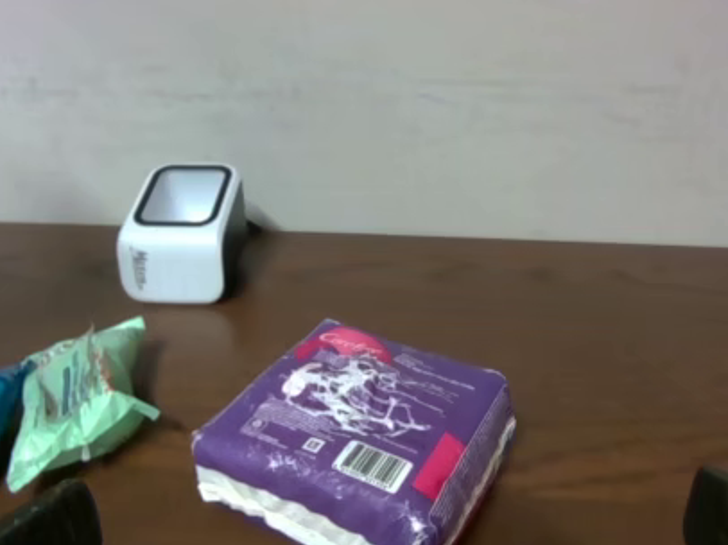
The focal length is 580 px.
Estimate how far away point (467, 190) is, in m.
0.581
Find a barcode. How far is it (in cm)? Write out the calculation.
Pixel: (377, 468)
Endpoints: (342, 453), (403, 478)
Apparent size = √((403 - 342)² + (478 - 453)²) = 66 px
True size ≈ 3.0 cm
Depth = focal length · true size / apparent size = 580 · 3.0 / 66 = 26.4 cm
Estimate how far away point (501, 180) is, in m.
0.572
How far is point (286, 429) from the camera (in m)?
0.274
